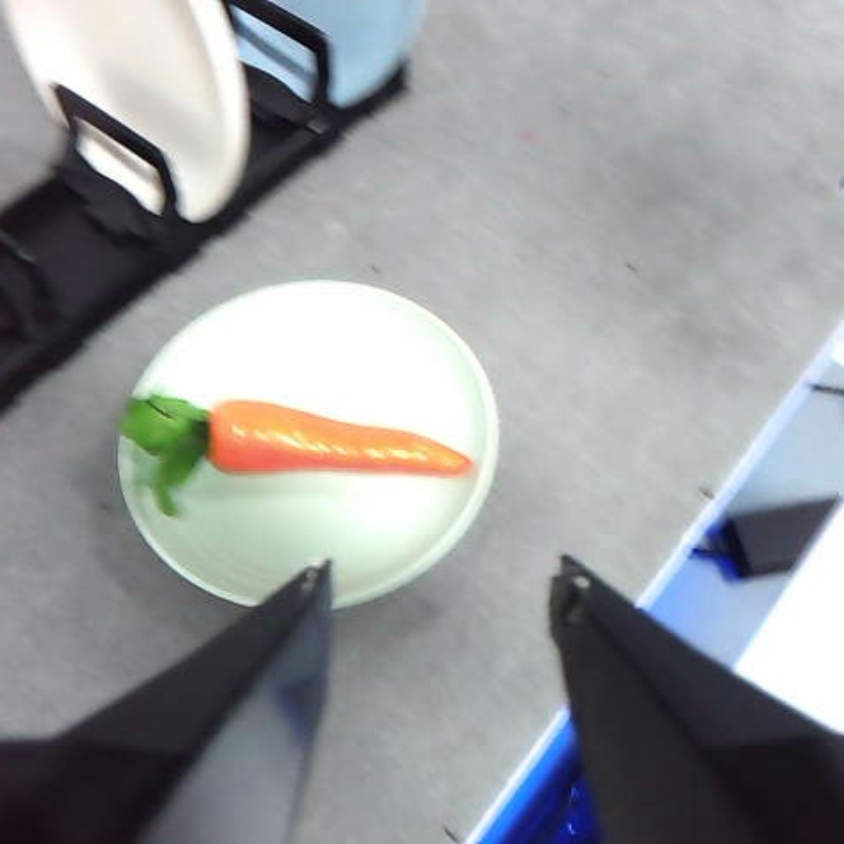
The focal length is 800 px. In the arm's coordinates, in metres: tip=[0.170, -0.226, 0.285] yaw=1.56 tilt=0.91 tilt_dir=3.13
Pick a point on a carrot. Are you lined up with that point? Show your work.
Carrot: pixel (241, 435)
Going straight down, the gripper lands at: (450, 798)
Error right in the image ≈ -0.109 m
Error up in the image ≈ 0.172 m
Image right, in the arm's axes = (cos(yaw), sin(yaw)) = (cos(1.56), sin(1.56)) = (0.011, 1.000)
Image up, in the arm's axes = (-sin(yaw), cos(yaw)) = (-1.000, 0.011)
Move = error right × image right + error up × image up = -0.109 × (0.011, 1.000) + 0.172 × (-1.000, 0.011) = (-0.173, -0.107) m
Goal = tip + move = (0.170, -0.226) + (-0.173, -0.107) = (-0.003, -0.333) m
Distance to move = √((-0.173)² + (-0.107)²) = 0.203 m
Lined up (within 0.02 m)? 0.203 ≥ 0.02, so no
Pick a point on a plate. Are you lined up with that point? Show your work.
Plate: pixel (354, 352)
Going straight down, the gripper lands at: (450, 798)
Error right in the image ≈ -0.055 m
Error up in the image ≈ 0.242 m
Image right, in the arm's axes = (cos(yaw), sin(yaw)) = (cos(1.56), sin(1.56)) = (0.011, 1.000)
Image up, in the arm's axes = (-sin(yaw), cos(yaw)) = (-1.000, 0.011)
Move = error right × image right + error up × image up = -0.055 × (0.011, 1.000) + 0.242 × (-1.000, 0.011) = (-0.243, -0.052) m
Goal = tip + move = (0.170, -0.226) + (-0.243, -0.052) = (-0.073, -0.278) m
Distance to move = √((-0.243)² + (-0.052)²) = 0.249 m
Lined up (within 0.02 m)? 0.249 ≥ 0.02, so no
